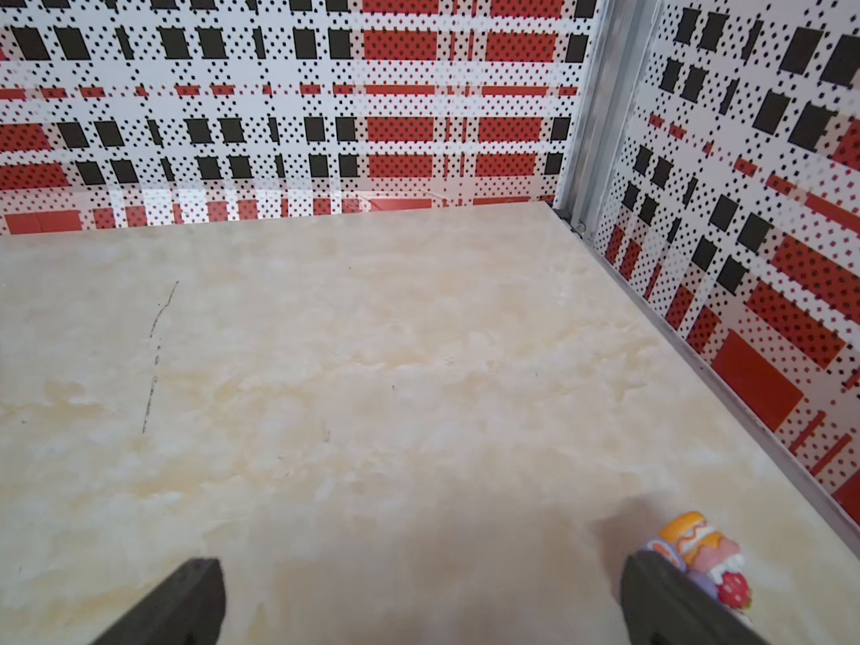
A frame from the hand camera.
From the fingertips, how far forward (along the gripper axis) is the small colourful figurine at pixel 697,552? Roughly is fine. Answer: 0.05 m
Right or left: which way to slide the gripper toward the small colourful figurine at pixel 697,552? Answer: Right
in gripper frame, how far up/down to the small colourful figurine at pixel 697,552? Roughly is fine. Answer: 0.05 m down
